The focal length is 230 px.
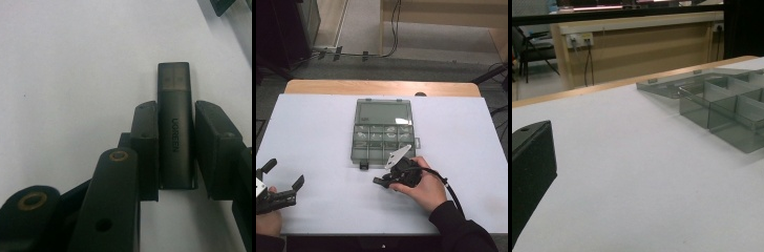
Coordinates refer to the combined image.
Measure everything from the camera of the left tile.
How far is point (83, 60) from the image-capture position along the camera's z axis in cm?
13.1

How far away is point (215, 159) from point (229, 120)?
0.053ft

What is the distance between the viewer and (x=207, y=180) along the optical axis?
0.079 metres

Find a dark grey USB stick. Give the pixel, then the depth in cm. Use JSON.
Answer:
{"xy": [176, 89], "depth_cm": 9.7}

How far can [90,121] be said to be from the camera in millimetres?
121

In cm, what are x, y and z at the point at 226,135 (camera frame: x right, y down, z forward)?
(3.2, 0.3, 6.9)

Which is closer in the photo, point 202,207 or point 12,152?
point 202,207

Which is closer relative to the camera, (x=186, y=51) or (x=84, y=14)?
(x=186, y=51)

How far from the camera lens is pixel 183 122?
3.61 inches

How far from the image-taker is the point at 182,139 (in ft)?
0.294

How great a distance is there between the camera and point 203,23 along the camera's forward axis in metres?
0.121

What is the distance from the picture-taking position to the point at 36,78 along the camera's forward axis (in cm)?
13.5

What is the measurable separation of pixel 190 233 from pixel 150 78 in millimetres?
77

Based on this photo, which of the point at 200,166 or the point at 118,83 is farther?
the point at 118,83

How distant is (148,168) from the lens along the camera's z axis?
0.257 ft

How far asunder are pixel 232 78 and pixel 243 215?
7.1cm

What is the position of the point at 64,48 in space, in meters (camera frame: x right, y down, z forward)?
(-0.034, -0.044, 0.136)

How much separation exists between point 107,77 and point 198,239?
91 millimetres
